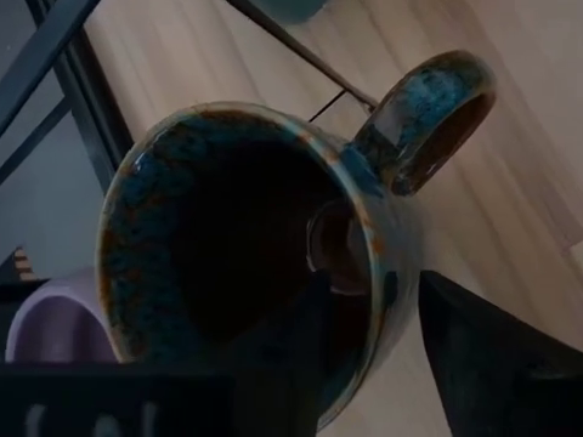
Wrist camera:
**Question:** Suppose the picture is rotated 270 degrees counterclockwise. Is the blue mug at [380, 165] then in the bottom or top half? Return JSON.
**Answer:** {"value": "bottom"}

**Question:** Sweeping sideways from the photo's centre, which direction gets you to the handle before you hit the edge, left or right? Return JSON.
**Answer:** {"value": "right"}

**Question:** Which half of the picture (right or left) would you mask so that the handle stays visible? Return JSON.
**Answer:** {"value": "left"}

